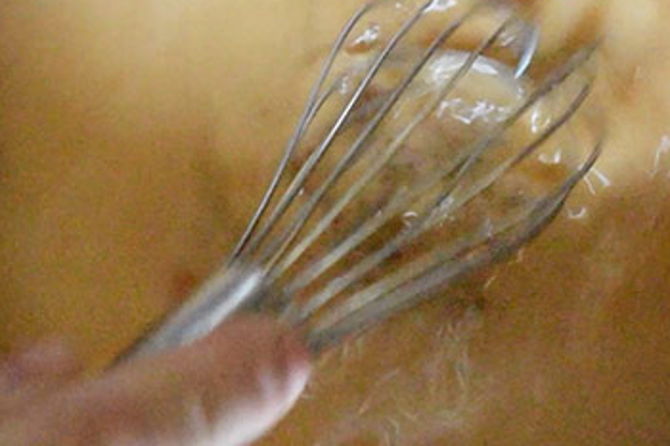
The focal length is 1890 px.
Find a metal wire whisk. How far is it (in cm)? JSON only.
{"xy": [404, 169], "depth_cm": 42.5}
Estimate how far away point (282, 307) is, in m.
0.394
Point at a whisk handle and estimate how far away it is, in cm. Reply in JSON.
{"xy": [201, 311], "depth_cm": 38.4}
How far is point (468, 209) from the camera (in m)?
0.420
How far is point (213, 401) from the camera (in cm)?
35.9
